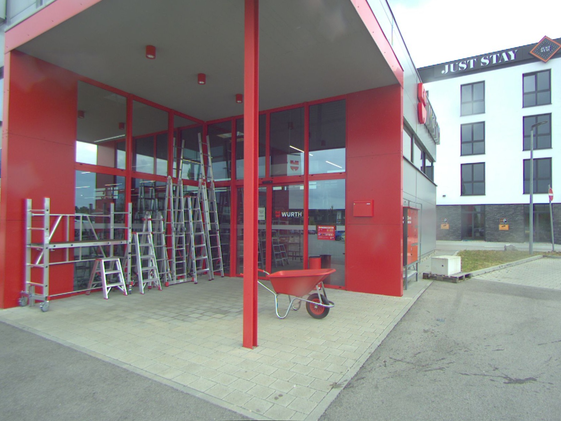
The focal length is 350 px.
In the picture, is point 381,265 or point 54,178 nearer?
point 54,178

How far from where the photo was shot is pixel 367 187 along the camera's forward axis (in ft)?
23.3

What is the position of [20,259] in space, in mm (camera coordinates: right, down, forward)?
(-4288, 768, 5475)

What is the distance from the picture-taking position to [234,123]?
3.93 meters

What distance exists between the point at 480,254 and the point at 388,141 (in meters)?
9.61

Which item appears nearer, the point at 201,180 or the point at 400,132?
the point at 400,132

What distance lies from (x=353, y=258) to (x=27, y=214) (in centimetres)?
600

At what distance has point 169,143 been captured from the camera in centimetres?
832

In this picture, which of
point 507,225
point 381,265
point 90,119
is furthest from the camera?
point 507,225

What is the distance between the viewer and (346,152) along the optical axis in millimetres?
7335

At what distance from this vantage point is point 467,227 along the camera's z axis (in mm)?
29170

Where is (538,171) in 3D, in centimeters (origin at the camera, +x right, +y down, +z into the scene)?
(1947, -280, 2714)

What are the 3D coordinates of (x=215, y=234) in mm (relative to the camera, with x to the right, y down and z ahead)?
(-1679, 585, 8767)

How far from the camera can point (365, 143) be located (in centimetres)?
712

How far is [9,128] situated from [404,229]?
7.49 meters

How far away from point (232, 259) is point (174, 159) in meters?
3.37

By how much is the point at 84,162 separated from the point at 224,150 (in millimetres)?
3606

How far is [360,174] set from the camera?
7158mm

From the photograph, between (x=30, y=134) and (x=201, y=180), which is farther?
(x=201, y=180)

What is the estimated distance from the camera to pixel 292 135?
36.3ft

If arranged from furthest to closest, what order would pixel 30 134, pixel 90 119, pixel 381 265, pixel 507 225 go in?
pixel 507 225 → pixel 90 119 → pixel 381 265 → pixel 30 134

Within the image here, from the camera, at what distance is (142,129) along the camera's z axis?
10.4 metres

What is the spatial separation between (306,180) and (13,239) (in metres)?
5.60
